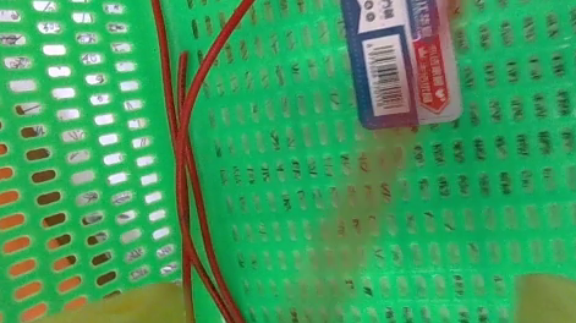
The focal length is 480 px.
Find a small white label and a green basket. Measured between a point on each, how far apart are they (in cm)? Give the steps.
Small white label: pixel (384, 63), depth ≈ 15.9 cm
Green basket: pixel (374, 248), depth ≈ 17.4 cm
Offset in the image plane ≈ 6.6 cm
Depth offset = 17.4 − 15.9 = 1.5 cm
Distance = √(offset in the image plane² + depth offset²) = √(6.6² + 1.5²) = 6.8 cm
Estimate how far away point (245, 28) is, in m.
0.18
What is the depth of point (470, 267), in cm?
16.3
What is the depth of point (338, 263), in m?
0.18
